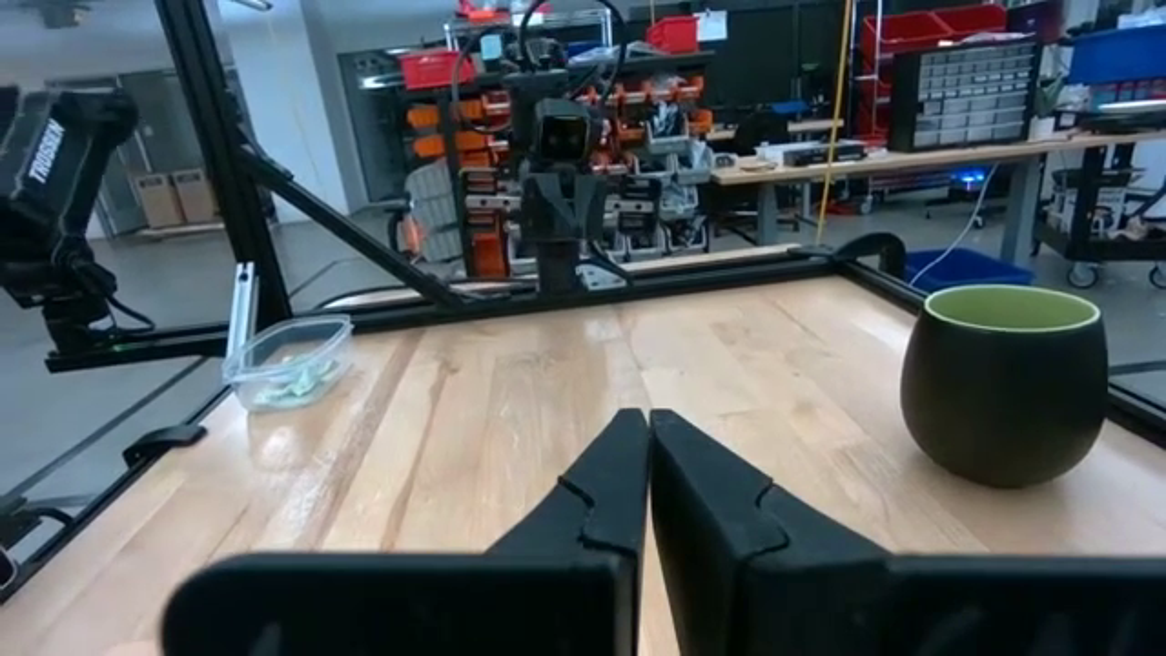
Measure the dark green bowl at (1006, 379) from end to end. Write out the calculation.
True size ~ 12.3 cm
Opposite edges: (1003, 287), (1003, 485)
Size in the image = 485 - 287 = 198 px
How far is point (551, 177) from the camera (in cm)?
51.7
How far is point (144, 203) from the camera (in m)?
4.708
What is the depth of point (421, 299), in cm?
76.2
